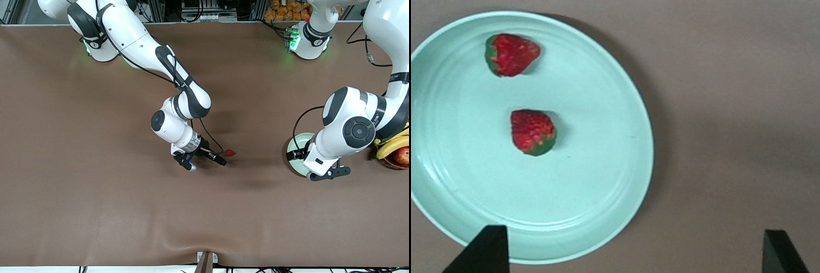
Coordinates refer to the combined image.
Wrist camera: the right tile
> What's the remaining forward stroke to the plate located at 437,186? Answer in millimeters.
177 millimeters or so.
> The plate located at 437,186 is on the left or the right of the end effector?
The plate located at 437,186? left.
